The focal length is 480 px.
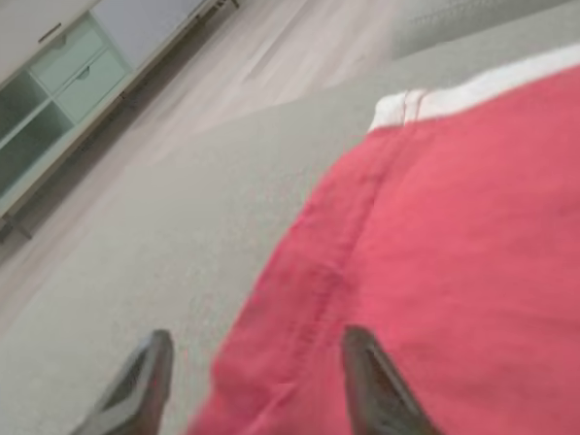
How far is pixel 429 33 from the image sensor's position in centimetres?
51.3

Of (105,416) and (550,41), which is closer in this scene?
(105,416)

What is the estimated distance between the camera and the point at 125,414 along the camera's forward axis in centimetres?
7.7

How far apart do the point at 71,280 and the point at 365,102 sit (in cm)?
26.5

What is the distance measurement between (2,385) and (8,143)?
2.015 m

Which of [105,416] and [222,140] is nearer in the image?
[105,416]

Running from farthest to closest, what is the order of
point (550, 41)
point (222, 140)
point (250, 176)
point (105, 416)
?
point (222, 140), point (250, 176), point (550, 41), point (105, 416)

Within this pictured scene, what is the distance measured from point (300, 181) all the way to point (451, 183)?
15.6 centimetres

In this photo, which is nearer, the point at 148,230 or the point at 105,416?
the point at 105,416

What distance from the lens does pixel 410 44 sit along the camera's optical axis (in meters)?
0.532

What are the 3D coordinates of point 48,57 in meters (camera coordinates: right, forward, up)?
(-1.021, 2.081, 0.671)

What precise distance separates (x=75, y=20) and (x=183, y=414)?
238.3 cm

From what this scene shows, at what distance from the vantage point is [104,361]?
0.252m

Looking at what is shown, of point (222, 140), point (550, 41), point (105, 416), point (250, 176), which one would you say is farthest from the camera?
point (222, 140)

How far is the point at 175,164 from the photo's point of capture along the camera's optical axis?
1.515ft

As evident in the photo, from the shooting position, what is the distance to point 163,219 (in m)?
0.360

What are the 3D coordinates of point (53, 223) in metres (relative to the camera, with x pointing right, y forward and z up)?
(-0.965, 1.917, -0.020)

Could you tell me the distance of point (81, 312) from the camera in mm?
319

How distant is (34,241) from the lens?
1888 millimetres

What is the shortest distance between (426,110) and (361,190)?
33 millimetres

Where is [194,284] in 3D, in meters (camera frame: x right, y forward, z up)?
(-0.052, 0.260, -0.036)

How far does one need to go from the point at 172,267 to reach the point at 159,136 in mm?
1808

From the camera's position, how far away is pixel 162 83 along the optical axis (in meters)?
2.723
